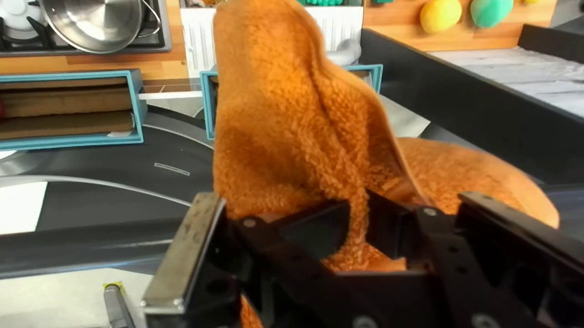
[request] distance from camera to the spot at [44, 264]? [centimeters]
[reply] 15.8 centimeters from the camera.
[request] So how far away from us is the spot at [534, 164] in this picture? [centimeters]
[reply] About 30.2 centimeters from the camera.
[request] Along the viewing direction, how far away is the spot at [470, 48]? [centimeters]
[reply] Looks like 68.9 centimeters.
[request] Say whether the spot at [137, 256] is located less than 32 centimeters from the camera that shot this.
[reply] yes
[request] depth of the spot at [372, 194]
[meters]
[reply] Approximately 0.146 meters.
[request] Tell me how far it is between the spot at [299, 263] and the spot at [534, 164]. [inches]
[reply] ~11.9 inches
